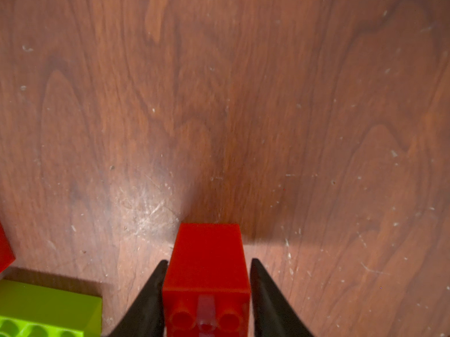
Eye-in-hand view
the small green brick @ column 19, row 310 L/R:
left
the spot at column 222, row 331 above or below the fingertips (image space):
below
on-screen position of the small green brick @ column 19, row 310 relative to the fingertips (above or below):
below
